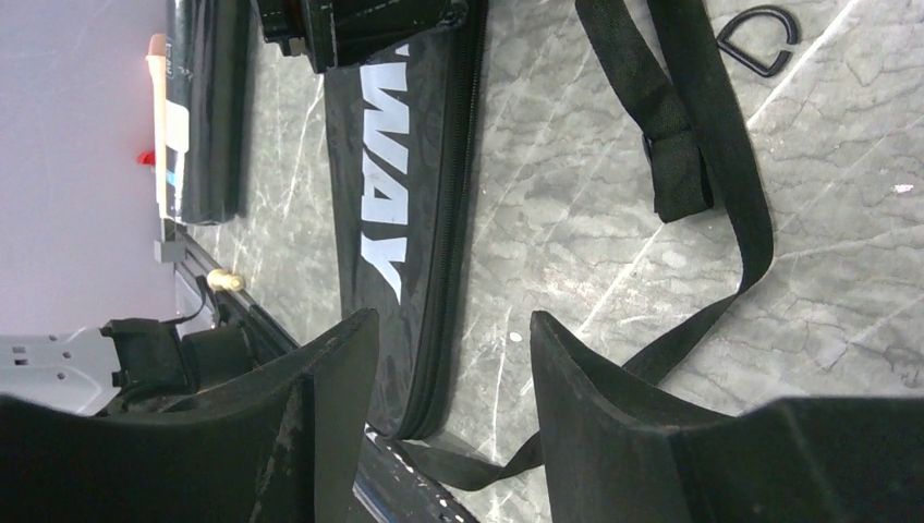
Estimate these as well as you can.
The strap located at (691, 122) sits 7 in from the camera.
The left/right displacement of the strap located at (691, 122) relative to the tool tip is 4 in right.
